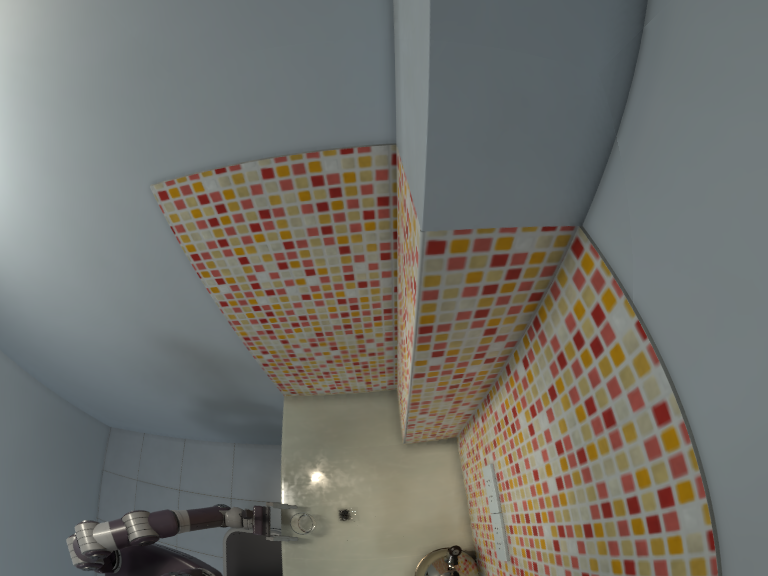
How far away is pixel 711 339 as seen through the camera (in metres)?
0.139

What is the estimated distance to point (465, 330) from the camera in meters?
0.441

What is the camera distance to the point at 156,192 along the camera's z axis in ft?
1.411

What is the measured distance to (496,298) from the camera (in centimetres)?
39.0

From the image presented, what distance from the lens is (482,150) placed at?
0.235 m

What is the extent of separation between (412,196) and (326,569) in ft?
3.413

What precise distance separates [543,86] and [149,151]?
21.13 inches

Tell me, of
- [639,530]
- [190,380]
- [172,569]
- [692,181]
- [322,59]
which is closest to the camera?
[692,181]

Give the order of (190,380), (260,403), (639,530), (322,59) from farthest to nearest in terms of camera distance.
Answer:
(260,403) → (190,380) → (322,59) → (639,530)

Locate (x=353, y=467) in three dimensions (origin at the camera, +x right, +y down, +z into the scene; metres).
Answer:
(-0.099, 0.584, 0.917)

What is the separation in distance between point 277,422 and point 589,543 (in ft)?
4.569

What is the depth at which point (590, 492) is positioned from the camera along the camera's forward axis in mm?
264

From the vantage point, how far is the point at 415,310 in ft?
1.291

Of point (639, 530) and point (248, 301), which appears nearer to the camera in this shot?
point (639, 530)

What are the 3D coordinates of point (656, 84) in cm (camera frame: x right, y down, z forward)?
(21.9, -16.4, 14.9)

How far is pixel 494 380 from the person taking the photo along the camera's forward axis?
605mm

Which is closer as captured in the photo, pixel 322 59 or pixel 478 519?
pixel 322 59

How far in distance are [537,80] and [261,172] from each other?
398 millimetres

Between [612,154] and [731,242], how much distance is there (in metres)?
0.150

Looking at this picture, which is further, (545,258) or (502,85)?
(545,258)

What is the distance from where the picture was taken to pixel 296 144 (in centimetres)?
42.0

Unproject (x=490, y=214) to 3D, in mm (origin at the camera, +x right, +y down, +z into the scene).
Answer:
(102, -70, 287)

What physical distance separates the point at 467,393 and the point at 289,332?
452mm
